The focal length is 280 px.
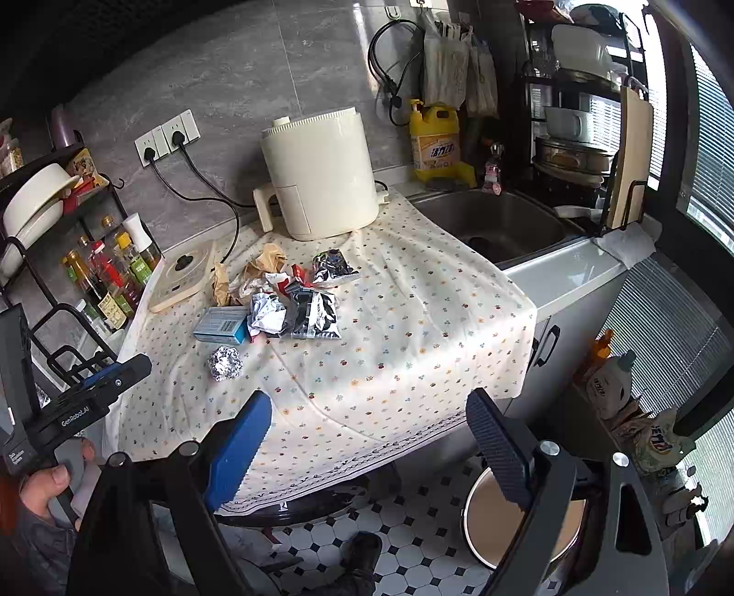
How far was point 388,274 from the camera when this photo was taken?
0.448m

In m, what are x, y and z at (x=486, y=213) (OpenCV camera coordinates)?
(0.324, -0.272, 0.680)

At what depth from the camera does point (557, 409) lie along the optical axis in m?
0.875

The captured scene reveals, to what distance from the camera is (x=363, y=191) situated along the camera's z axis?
520mm

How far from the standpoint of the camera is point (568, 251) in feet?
1.386

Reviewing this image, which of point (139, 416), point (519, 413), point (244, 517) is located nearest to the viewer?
point (139, 416)

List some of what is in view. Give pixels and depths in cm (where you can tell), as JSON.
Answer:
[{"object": "blue box", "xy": [219, 326], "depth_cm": 39.7}, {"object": "round bin", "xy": [519, 518]}, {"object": "dish rack", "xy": [586, 86]}, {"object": "foil ball", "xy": [224, 362], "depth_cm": 33.3}, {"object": "wrappers", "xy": [312, 312], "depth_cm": 36.1}, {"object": "sink", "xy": [496, 225], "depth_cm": 68.4}]

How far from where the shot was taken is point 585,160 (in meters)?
0.414

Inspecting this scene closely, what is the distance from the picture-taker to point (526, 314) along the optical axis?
343 mm

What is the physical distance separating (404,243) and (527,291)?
0.758 ft

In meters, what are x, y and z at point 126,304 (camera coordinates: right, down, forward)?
(-0.587, -0.023, 0.502)

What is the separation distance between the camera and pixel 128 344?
41.5cm

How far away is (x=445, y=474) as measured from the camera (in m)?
0.990

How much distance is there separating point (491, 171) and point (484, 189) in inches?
1.87

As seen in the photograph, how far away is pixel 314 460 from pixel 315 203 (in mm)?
449

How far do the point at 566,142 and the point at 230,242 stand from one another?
0.863m

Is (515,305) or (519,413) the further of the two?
(519,413)

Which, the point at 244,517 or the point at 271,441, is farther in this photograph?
the point at 244,517
